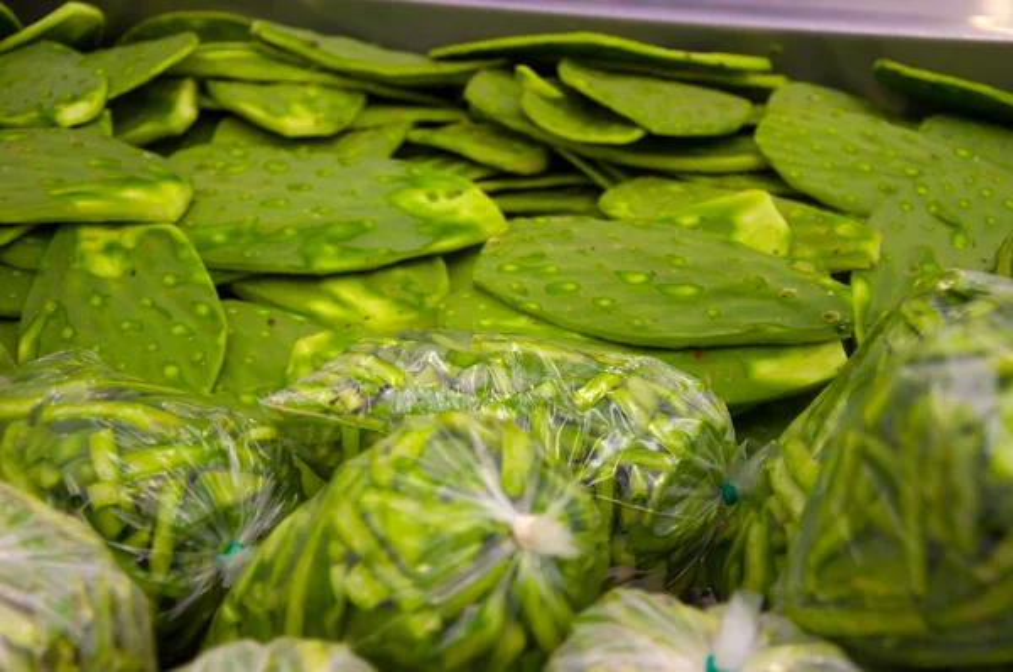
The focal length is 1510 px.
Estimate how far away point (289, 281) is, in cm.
89.5
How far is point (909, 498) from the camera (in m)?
0.511
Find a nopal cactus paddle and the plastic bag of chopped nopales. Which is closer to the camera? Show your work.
Nopal cactus paddle: pixel (660, 286), depth ≈ 84.6 cm
Plastic bag of chopped nopales: pixel (568, 409), depth ≈ 64.9 cm
Compare the depths: 64.9 < 84.6
Closer to the camera: plastic bag of chopped nopales
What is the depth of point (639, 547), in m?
0.632
